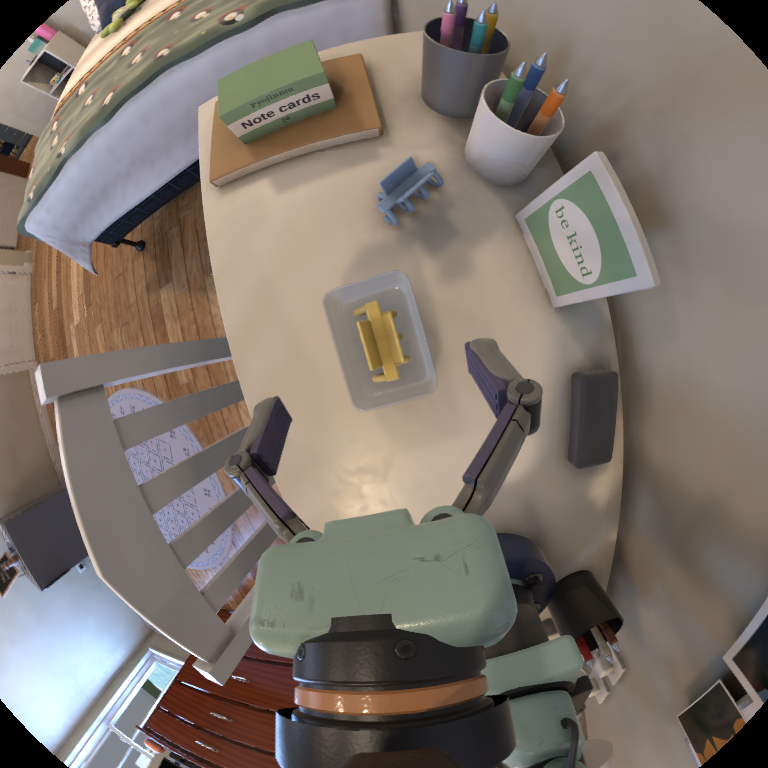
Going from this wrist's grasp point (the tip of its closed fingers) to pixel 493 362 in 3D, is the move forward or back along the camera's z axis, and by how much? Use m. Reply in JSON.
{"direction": "back", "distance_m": 0.025}

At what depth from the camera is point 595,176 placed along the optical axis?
13.3 cm

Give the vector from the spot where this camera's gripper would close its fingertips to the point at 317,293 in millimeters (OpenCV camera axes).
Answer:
(-58, -87, 143)

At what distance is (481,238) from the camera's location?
0.828ft

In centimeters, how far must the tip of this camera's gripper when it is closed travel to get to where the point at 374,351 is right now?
11.2

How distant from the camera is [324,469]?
300 millimetres

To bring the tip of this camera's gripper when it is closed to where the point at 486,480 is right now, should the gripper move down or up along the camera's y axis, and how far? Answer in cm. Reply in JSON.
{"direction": "down", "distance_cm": 2.3}

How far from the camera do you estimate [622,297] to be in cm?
23.8

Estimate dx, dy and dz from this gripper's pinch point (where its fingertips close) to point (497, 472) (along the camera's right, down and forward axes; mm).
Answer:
(35, 22, -57)

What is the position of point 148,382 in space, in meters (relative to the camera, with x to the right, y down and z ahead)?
(-1.172, -0.007, 1.169)

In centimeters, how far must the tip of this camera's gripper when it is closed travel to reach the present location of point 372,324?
12.3

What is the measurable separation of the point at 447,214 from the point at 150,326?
4.858 ft

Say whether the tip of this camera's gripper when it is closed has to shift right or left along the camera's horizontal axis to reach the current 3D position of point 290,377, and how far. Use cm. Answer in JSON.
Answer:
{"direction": "left", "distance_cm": 8.8}

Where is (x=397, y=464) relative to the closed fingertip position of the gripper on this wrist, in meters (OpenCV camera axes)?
(0.019, 0.080, 0.164)

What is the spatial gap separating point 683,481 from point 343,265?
0.405 meters

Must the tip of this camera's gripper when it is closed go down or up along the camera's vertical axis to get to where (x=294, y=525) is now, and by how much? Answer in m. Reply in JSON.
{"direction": "down", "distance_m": 0.039}

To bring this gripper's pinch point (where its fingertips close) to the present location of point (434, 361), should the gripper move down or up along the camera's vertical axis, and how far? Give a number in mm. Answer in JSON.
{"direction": "up", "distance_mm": 22}

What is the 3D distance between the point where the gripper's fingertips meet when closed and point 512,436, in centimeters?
6.7

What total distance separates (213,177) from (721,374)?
51.9cm

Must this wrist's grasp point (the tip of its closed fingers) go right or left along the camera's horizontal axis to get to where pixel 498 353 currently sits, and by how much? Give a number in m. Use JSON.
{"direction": "right", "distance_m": 0.049}
